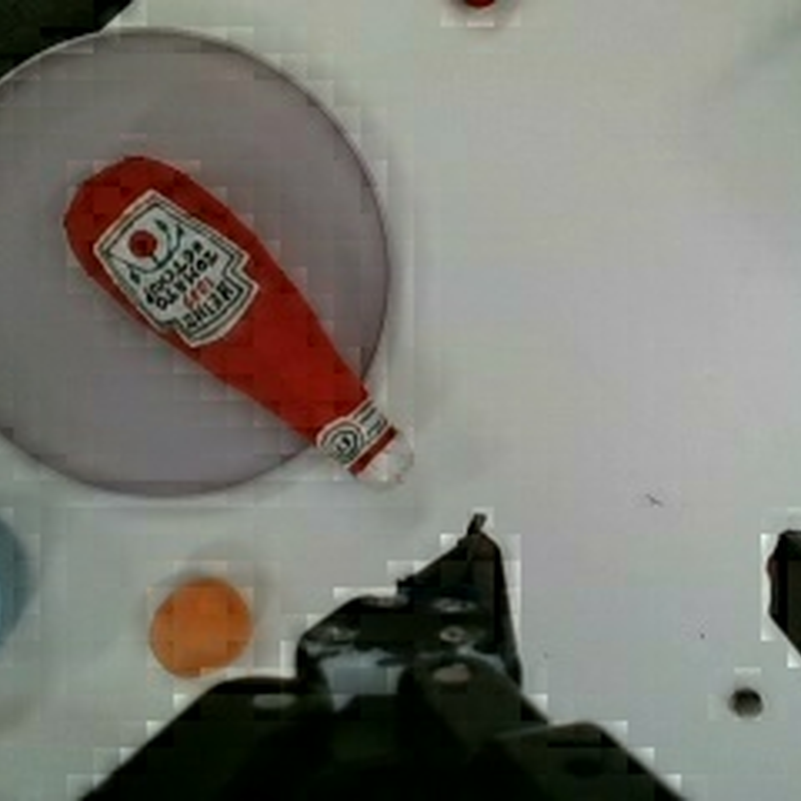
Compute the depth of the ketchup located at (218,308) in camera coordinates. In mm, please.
487 mm

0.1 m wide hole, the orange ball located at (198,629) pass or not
yes

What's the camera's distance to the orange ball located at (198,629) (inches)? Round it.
21 in

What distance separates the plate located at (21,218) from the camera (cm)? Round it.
53 cm

